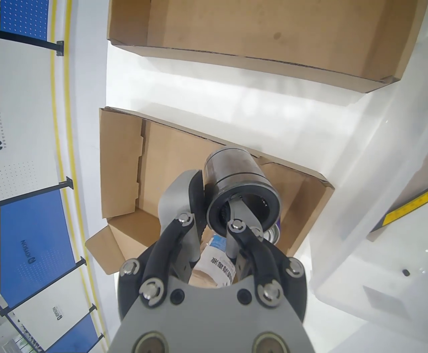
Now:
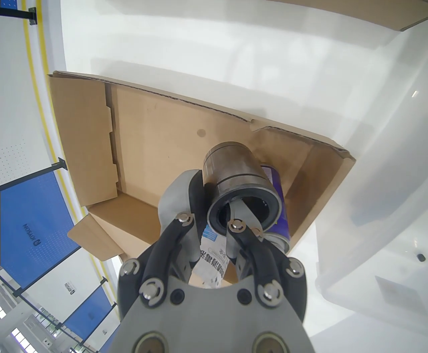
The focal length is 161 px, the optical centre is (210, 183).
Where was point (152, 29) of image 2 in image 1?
[184, 85]
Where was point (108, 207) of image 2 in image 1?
[126, 221]
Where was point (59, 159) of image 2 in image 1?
[67, 179]
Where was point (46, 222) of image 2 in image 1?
[44, 239]
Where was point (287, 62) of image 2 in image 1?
[282, 113]
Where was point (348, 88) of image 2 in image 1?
[328, 132]
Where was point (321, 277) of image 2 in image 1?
[313, 278]
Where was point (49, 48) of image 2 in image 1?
[74, 79]
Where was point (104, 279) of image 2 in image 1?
[93, 307]
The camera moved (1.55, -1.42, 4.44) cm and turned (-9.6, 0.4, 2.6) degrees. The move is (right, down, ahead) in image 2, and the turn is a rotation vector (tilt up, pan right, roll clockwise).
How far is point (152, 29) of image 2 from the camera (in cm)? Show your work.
Same point in image 1: (184, 85)
Lens distortion: too large to triangulate
Depth ≈ 17.1 cm
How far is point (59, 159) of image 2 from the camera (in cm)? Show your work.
Same point in image 1: (67, 179)
Lens distortion: too large to triangulate
Depth ≈ 184.6 cm
